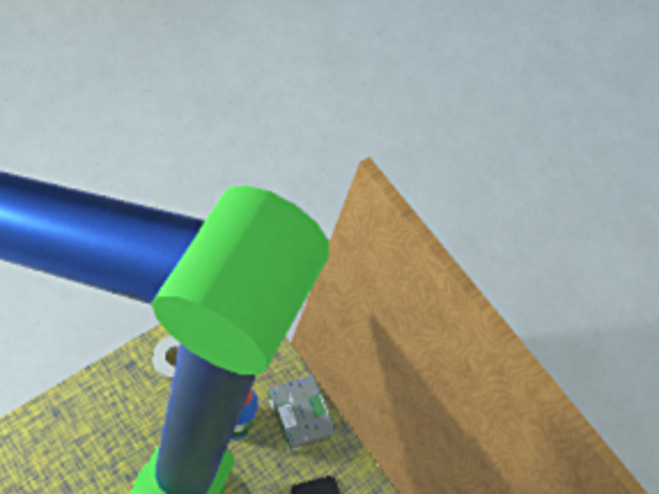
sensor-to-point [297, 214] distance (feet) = 2.6
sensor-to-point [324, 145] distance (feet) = 9.1
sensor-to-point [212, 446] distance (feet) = 3.7
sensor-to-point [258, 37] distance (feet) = 9.5
